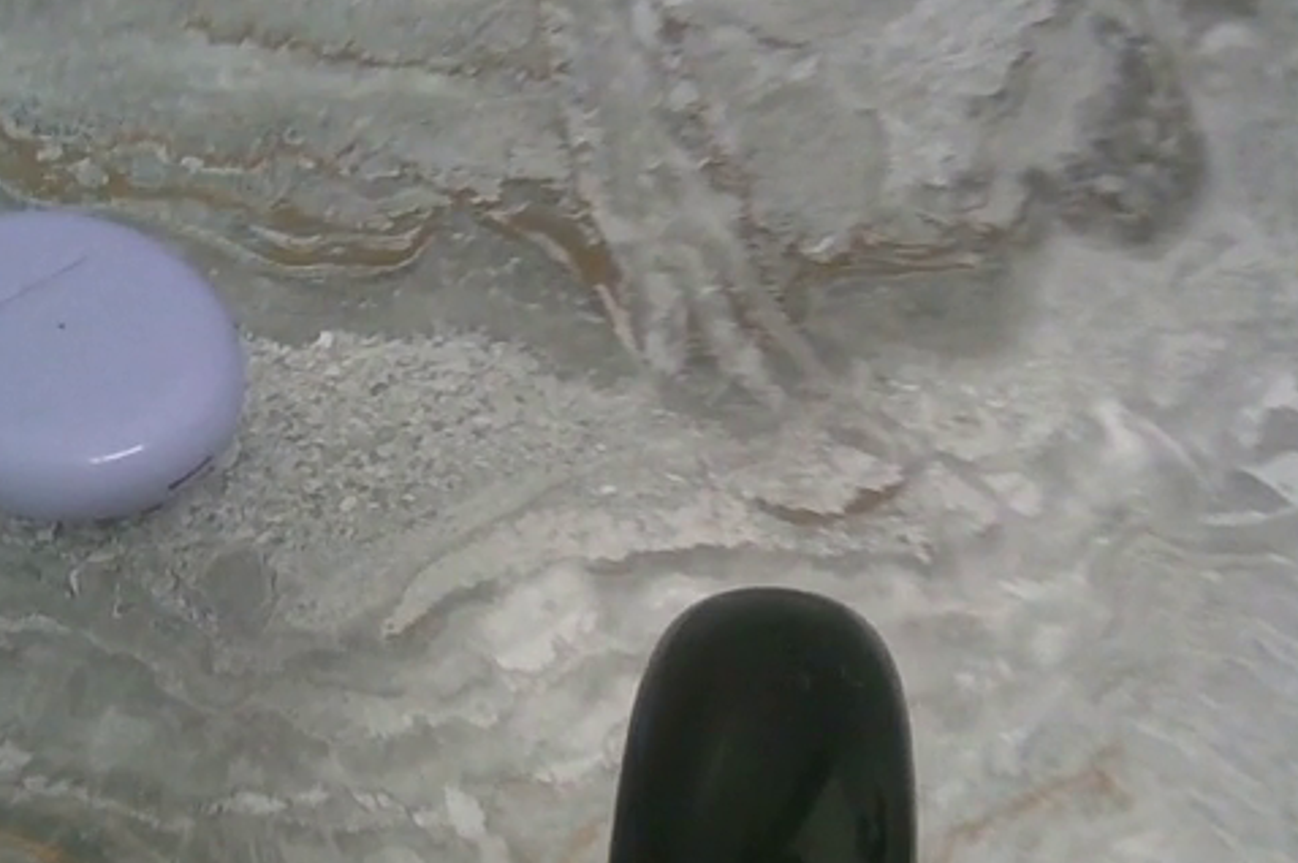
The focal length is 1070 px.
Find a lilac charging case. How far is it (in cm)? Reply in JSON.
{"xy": [52, 365], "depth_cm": 15.6}
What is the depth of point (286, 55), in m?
0.215
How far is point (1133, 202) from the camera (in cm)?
33.1
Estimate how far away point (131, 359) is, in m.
0.160
